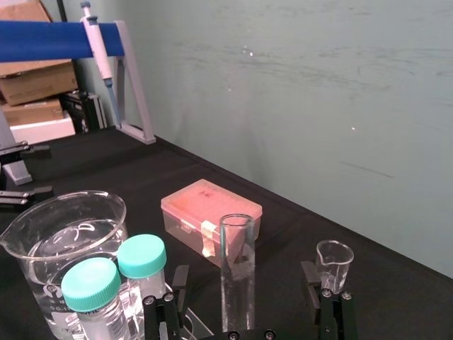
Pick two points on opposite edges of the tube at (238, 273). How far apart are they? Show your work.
Actual size ≈ 1.8 cm
Opposite edges: (220, 273), (254, 273)
Apparent size = 254 - 220 = 34 px
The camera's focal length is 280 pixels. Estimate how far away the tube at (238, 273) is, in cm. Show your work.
Distance = focal length × actual size / apparent size = 280 × 1.8 / 34 = 14.8 cm
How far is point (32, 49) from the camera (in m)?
0.51
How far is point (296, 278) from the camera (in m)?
0.34
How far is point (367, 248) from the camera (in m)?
0.38
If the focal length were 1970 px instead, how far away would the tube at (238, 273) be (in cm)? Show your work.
Distance = focal length × actual size / apparent size = 1970 × 1.8 / 34 = 104.3 cm
